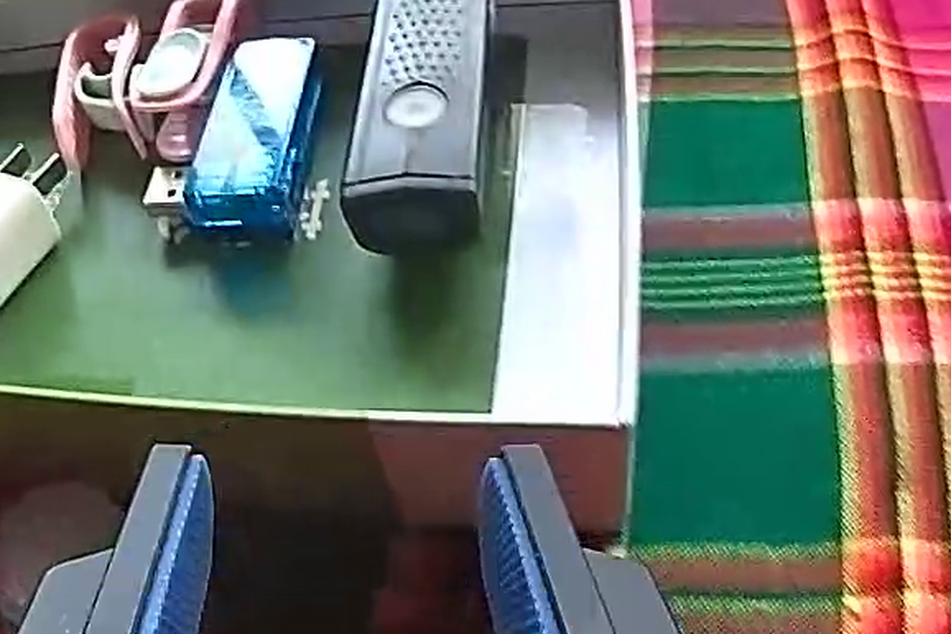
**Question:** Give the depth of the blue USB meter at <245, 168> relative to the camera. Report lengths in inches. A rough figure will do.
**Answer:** 8 in.

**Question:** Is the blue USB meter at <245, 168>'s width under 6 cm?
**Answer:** Yes.

